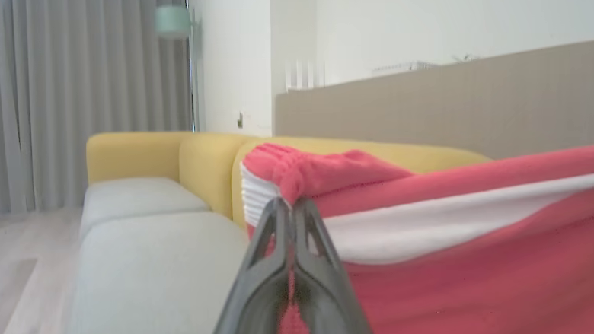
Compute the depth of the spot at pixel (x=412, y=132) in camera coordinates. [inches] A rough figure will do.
Approx. 44 in
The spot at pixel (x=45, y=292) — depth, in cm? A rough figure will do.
Approx. 157 cm
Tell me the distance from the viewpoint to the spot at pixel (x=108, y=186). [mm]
Approx. 2290 mm
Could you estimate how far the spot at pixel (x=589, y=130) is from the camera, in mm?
Approx. 698 mm
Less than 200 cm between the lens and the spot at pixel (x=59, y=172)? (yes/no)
No
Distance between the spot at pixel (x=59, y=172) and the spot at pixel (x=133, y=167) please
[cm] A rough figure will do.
Approx. 104 cm
